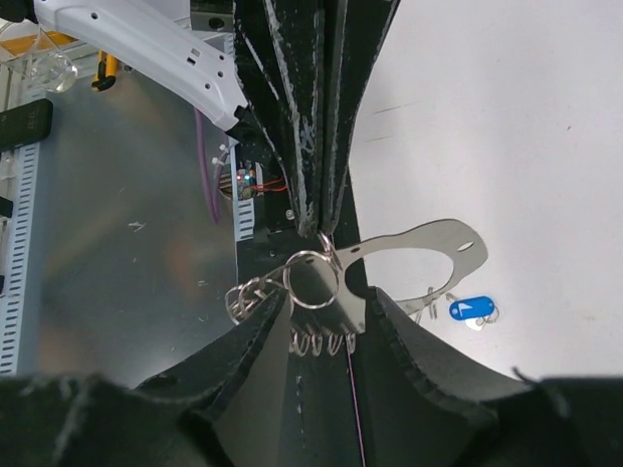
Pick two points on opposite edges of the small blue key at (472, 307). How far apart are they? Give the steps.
Real span: about 4.8 cm
Opposite edges: (450, 312), (494, 304)
Span in the image = sqrt((494 - 450)^2 + (312 - 304)^2) = 45 px
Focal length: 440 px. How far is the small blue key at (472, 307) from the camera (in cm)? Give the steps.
Depth = focal length * real span / span in the image = 440 * 4.8 / 45 = 46.9 cm
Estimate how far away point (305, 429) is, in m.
0.484
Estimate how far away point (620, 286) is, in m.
0.455
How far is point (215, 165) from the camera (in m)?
0.614
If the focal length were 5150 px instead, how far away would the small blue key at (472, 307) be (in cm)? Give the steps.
Depth = focal length * real span / span in the image = 5150 * 4.8 / 45 = 549.3 cm
